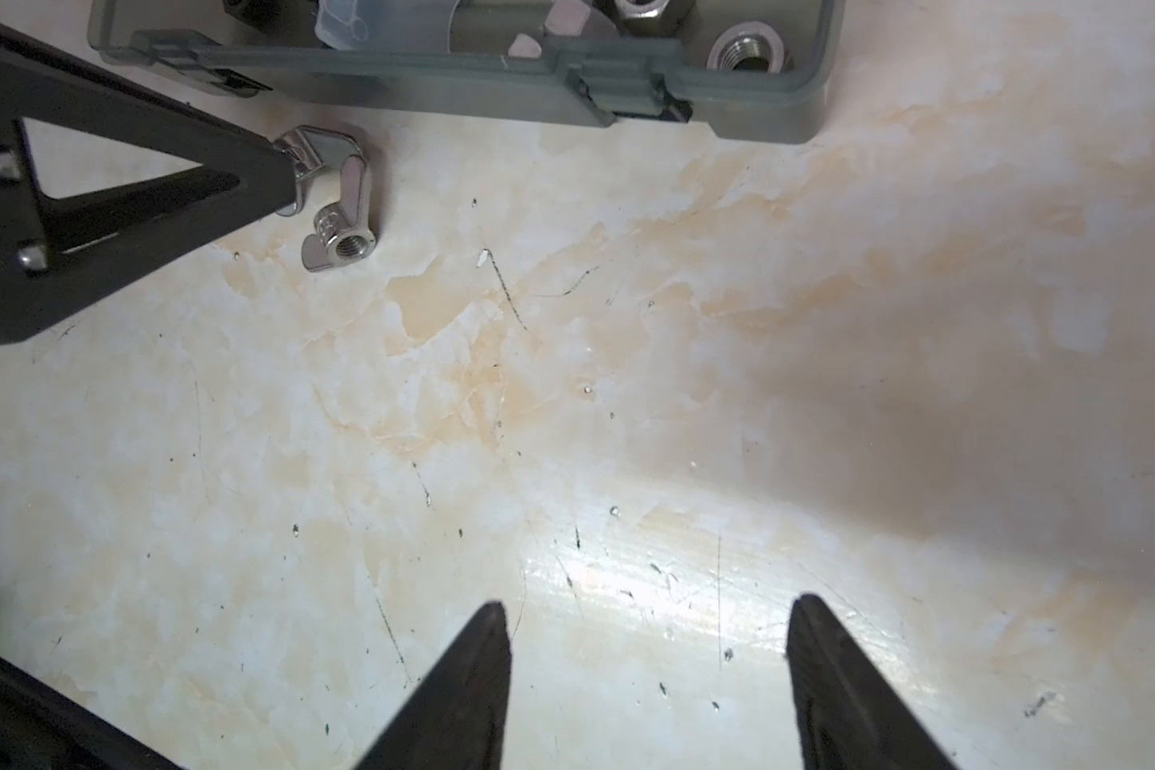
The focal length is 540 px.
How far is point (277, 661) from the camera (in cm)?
23.8
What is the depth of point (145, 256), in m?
0.155
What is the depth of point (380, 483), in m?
0.222
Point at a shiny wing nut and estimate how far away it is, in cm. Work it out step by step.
Pixel: (576, 18)
Endpoints: (547, 15), (609, 19)
Size in the image = √((609 − 547)² + (19 − 15)²) = 62 px
Real size ≈ 2.0 cm
Distance from the camera = focal length × real size / size in the image = 540 × 2.0 / 62 = 17.4 cm
